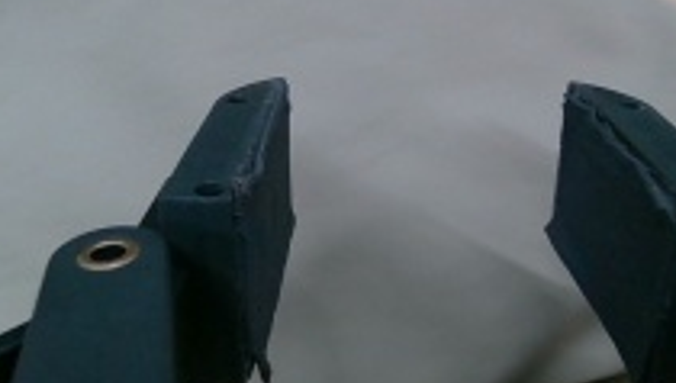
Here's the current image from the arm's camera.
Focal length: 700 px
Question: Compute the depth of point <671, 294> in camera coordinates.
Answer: Approximately 7.6 cm.

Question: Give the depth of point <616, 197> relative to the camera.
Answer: 8.6 cm.

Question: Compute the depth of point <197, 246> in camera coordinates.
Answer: I'd say 7.7 cm.

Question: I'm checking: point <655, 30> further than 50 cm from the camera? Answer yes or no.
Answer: no

